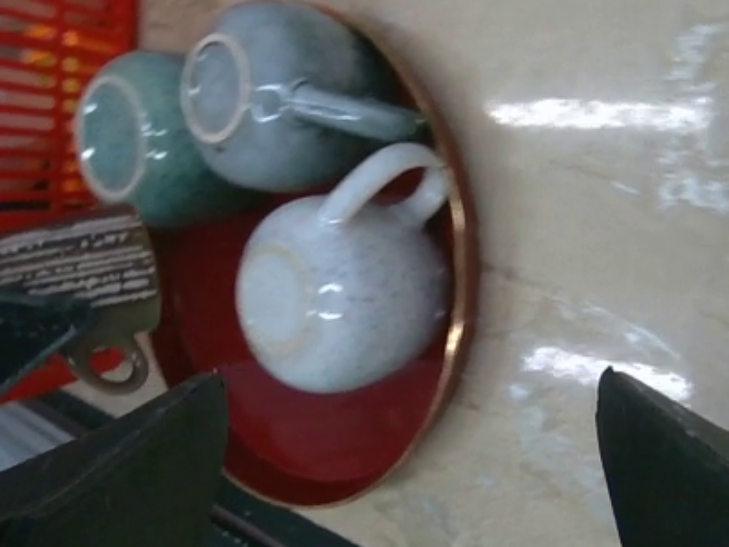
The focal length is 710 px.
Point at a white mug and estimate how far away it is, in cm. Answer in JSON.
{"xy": [342, 283], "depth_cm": 31.2}
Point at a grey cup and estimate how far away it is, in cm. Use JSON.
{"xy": [286, 93], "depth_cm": 32.5}
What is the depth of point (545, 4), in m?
0.327
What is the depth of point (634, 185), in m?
0.307
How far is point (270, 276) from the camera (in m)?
0.328
